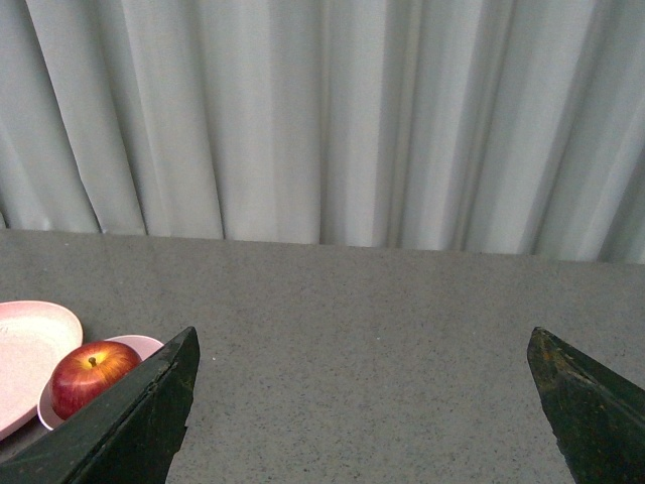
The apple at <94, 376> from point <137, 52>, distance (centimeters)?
43.8
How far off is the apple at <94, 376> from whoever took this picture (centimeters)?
35.6
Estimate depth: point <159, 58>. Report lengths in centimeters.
56.2
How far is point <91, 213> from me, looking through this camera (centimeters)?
72.5
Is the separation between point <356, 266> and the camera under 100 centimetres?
yes
